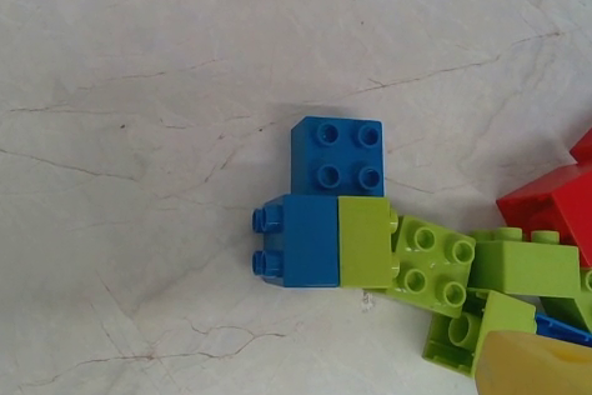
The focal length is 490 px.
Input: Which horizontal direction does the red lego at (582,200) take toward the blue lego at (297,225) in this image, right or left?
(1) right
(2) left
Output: (2)
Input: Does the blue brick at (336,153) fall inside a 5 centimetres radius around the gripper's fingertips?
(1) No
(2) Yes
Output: (1)
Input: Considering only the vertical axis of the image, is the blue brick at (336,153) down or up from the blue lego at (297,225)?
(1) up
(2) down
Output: (1)
